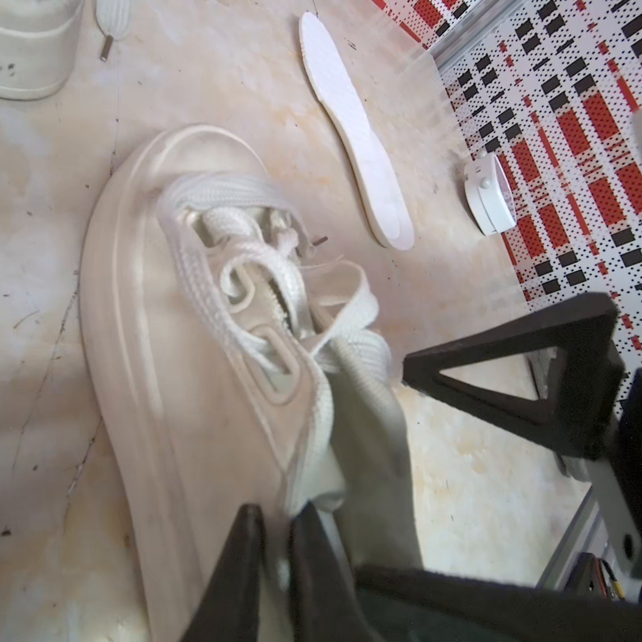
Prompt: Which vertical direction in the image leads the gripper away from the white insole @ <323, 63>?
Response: down

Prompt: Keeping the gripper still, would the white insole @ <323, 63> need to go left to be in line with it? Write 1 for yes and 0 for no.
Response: 1

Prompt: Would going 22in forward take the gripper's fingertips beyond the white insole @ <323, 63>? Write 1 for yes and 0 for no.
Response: 1

